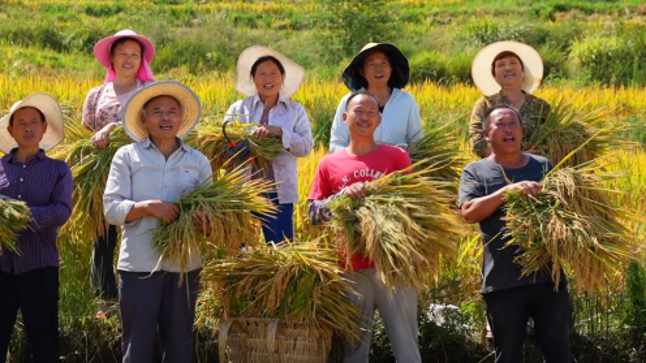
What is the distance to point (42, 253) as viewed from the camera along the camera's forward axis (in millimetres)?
4482

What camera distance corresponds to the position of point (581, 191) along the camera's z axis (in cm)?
448

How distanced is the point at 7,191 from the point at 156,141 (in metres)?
0.69

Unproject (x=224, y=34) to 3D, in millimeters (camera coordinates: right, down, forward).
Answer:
(-1993, -2984, 20976)

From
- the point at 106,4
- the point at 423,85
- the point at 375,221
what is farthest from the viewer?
the point at 106,4

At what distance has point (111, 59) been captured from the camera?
5292 mm

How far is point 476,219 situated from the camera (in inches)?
178

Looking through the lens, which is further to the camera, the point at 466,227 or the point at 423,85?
the point at 423,85

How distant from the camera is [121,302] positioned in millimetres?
4425

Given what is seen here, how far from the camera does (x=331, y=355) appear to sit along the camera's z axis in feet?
17.0

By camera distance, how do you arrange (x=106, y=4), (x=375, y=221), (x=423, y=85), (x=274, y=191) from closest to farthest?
1. (x=375, y=221)
2. (x=274, y=191)
3. (x=423, y=85)
4. (x=106, y=4)

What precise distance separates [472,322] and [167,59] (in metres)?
14.1

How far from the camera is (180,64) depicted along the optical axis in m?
18.6

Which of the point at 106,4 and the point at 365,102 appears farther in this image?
the point at 106,4

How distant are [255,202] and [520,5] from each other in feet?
87.0

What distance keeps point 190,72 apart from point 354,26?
137 inches

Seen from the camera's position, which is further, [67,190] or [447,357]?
[447,357]

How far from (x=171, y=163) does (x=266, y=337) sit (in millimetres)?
911

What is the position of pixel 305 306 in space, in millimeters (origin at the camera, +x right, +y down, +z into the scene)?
(-79, 560, 4669)

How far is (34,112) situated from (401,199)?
5.49 feet

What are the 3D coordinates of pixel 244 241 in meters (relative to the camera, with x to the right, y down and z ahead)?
(-0.35, 0.26, 4.59)

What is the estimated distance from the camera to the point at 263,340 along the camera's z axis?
15.5ft

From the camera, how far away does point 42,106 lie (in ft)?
15.3
